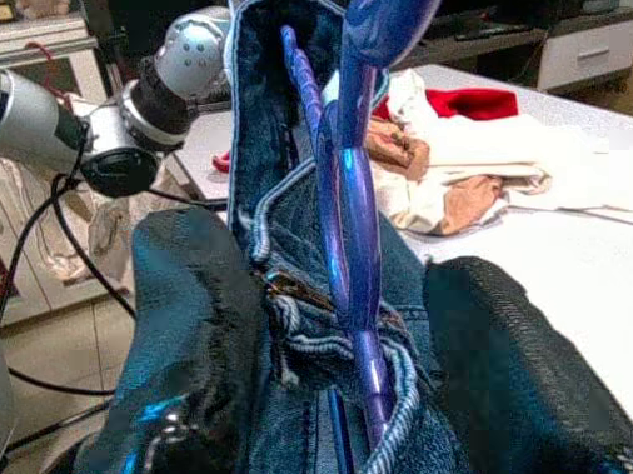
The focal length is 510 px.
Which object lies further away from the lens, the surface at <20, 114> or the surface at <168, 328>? The surface at <20, 114>
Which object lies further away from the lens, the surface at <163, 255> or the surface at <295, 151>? The surface at <295, 151>
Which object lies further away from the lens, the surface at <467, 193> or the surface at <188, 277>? The surface at <467, 193>
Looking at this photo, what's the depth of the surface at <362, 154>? 9.4 cm
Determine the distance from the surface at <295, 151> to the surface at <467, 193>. 48.4 cm
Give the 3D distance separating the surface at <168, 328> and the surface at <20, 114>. 38.3 cm
